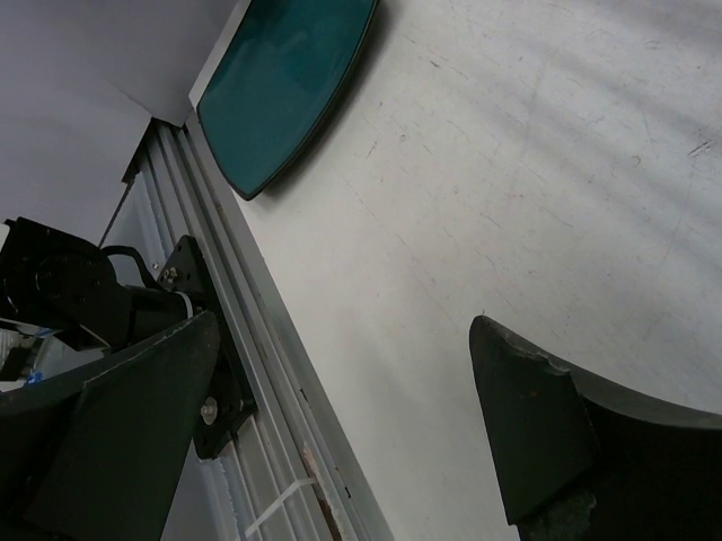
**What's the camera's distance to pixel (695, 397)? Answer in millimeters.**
Close to 142 mm.

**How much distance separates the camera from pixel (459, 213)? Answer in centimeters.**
It's 21.9 cm away.

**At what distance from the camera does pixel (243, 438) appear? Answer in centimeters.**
Estimated at 31.0 cm.

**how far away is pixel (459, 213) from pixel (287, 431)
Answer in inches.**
Looks like 6.9 in.

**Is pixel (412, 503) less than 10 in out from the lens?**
yes

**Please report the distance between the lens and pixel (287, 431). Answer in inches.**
Its depth is about 11.2 in.

